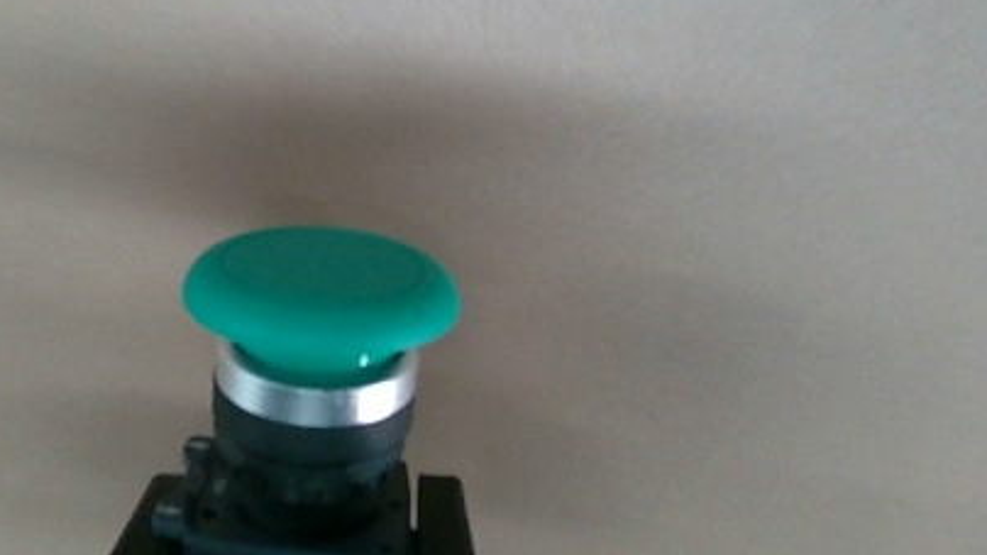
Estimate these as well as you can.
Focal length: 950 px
width of the green-capped button: 38mm.
the green-capped button depth (from camera): 131mm.
